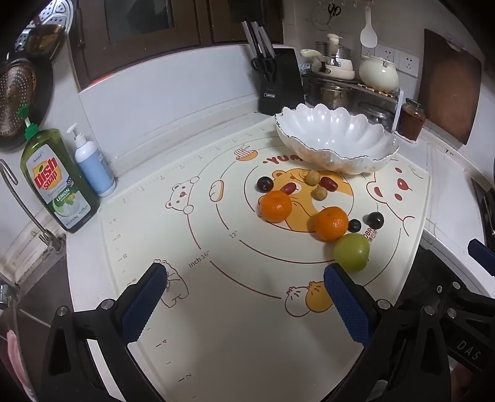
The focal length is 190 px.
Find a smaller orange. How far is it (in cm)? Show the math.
Position in the image: (275, 204)
Endpoints: (273, 190), (278, 222)
Size in pixels = √((278 − 273)² + (222 − 190)²) = 32 px
Actual size ≈ 4.7 cm
Distance = focal length × actual size / size in pixels = 190 × 4.7 / 32 = 27.9 cm
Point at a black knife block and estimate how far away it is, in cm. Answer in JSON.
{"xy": [281, 94], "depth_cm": 49.6}
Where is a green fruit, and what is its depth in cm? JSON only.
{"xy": [351, 251], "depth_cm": 18.7}
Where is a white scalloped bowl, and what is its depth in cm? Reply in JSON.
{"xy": [336, 140], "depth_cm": 42.2}
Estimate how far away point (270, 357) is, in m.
0.155
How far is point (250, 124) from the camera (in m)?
0.523
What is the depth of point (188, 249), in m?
0.255
